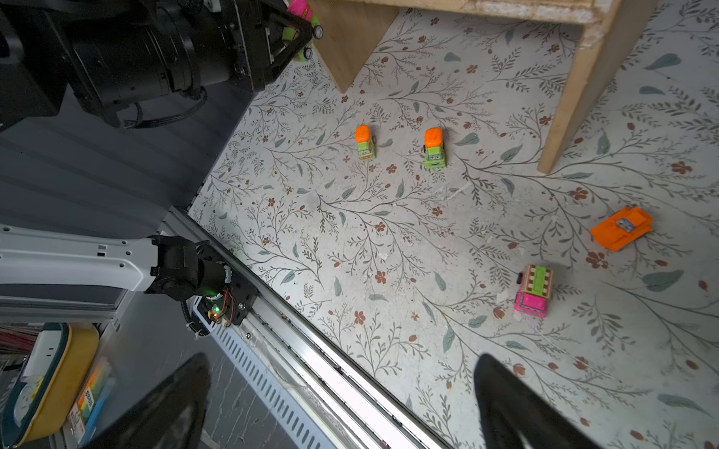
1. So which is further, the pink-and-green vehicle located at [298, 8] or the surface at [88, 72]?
the pink-and-green vehicle located at [298, 8]
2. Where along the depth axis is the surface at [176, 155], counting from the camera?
about 65.1 centimeters
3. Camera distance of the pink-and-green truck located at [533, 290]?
about 30.0 centimeters
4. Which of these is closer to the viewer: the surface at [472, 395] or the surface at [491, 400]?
the surface at [491, 400]
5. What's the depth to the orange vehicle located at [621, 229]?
about 29.3 centimeters
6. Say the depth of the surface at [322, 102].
about 56.4 centimeters
